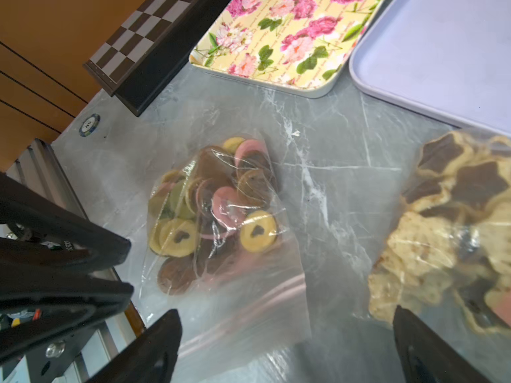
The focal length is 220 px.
The ziploc bag at x=499, y=242 is how far from the camera? Spell it out.
four inches
Tell me which way, left or right, the TCP should go for the ziploc bag at x=499, y=242.
right
